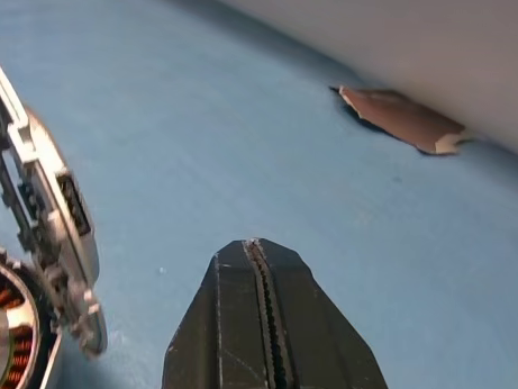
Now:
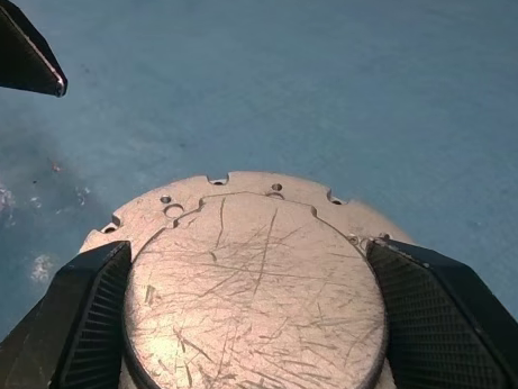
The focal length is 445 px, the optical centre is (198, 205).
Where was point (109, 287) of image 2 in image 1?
on the gripper
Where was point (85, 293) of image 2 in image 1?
on the gripper
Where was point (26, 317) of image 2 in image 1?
on the gripper
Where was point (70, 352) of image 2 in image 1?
on the gripper
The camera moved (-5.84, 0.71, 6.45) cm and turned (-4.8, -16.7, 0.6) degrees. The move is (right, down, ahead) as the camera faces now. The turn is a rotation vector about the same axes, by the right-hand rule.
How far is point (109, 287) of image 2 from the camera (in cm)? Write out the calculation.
In image 1: it moves with the camera, so can't triangulate
Depth ≈ 8.6 cm
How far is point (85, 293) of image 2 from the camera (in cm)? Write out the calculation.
In image 1: it moves with the camera, so can't triangulate
Depth ≈ 7.7 cm
